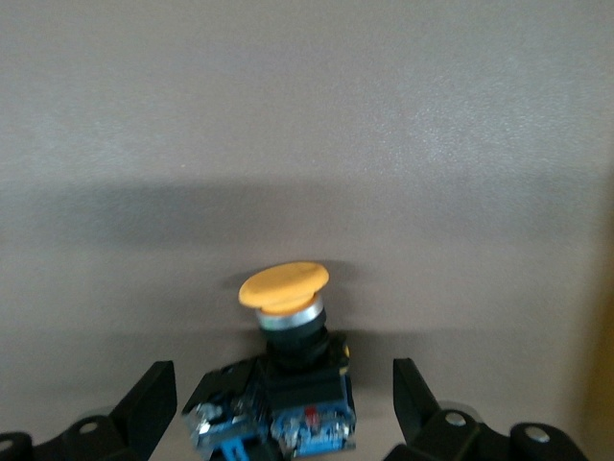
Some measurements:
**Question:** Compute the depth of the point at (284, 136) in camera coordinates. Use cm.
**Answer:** Its depth is about 16.8 cm.

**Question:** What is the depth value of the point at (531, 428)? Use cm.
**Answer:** 9.7 cm from the camera.

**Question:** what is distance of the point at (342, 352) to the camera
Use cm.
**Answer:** Roughly 16.3 cm from the viewpoint.

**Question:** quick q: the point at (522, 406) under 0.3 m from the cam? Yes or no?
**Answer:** Yes.

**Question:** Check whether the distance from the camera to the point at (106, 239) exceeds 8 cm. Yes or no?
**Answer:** Yes.

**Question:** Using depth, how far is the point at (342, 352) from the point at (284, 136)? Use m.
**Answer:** Estimated: 0.100 m.

